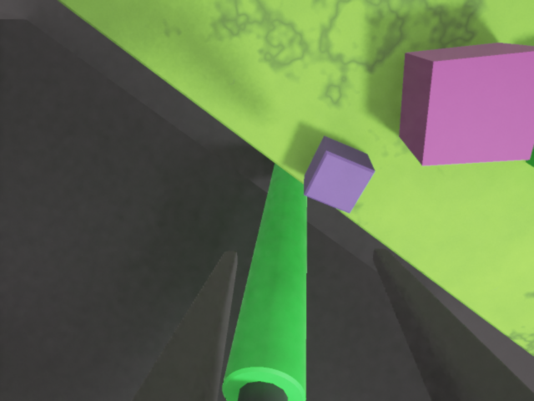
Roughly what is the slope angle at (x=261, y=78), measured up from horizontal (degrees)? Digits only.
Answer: 0
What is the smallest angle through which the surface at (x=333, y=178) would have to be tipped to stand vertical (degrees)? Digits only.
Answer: 90
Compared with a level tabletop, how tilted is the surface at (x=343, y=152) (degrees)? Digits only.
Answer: 90
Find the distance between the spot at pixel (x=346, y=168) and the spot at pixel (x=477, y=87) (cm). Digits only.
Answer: 7.9
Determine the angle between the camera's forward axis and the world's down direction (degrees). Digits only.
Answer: 29
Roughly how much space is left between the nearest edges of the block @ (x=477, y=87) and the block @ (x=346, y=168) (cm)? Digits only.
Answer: 2.3
